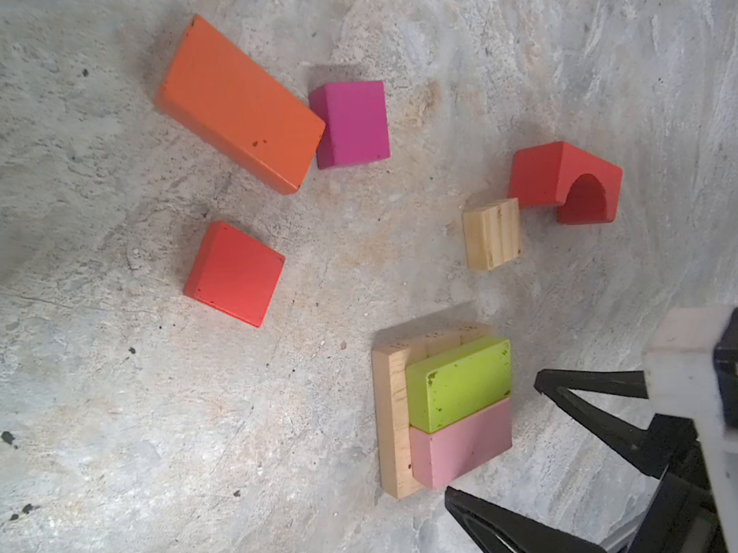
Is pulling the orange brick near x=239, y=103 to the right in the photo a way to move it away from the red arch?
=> no
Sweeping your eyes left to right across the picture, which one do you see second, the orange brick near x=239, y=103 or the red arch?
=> the red arch
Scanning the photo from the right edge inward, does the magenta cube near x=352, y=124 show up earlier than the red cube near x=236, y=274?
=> yes
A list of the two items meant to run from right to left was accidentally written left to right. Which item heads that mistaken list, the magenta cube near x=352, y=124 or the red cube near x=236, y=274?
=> the red cube
